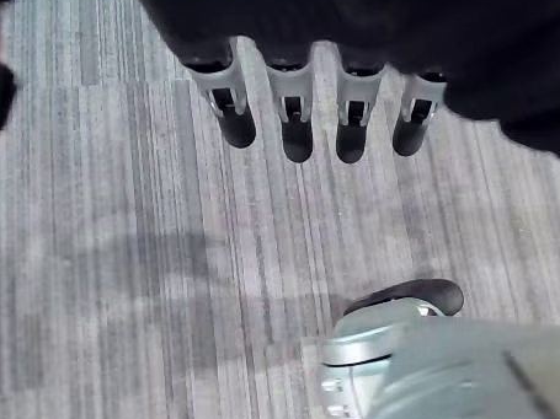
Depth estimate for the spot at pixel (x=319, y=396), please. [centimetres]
About 53.0 cm from the camera.
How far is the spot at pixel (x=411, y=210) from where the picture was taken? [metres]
0.601 m from the camera.
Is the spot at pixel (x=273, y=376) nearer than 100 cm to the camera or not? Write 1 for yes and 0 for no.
1
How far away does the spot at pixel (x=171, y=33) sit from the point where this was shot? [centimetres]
9.1 cm.
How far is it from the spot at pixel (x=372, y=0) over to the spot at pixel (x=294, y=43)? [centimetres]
Close to 2.3 cm.
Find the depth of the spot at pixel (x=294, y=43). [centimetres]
It's about 8.5 cm away.
